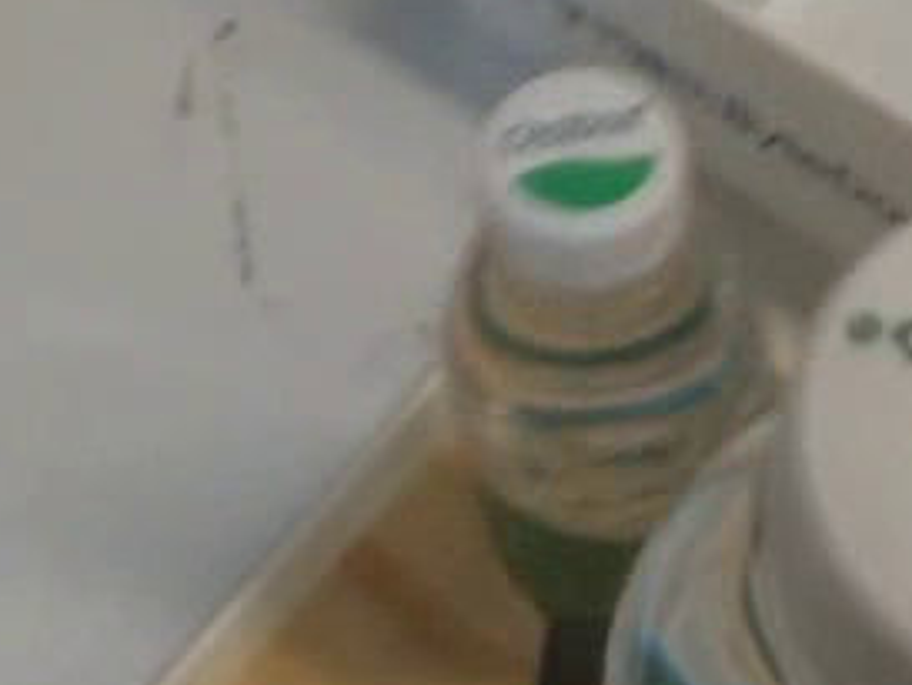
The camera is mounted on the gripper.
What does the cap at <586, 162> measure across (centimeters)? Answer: 3.2
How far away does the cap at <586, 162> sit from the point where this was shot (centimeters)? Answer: 31.0
